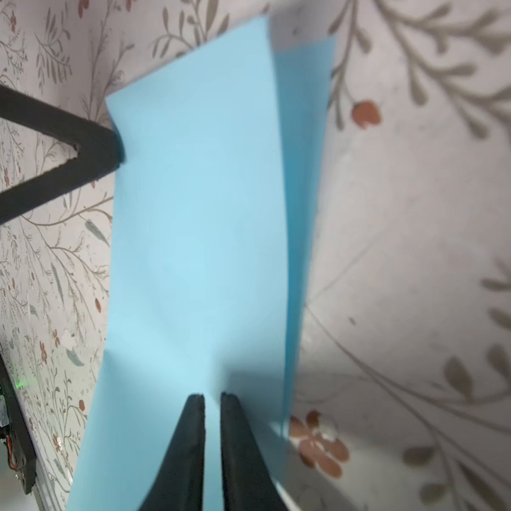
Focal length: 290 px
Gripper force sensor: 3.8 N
Sighting down the gripper, is the sheet at (x=197, y=221) within 30 millimetres of that line? Answer in JSON. -> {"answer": false}
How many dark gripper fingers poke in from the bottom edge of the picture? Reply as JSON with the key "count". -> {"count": 2}
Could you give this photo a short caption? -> Folded light blue sheet on floral surface
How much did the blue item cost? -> Can't tell from the photo
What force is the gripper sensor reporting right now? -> The gripper force sensor reads 3.8 N.
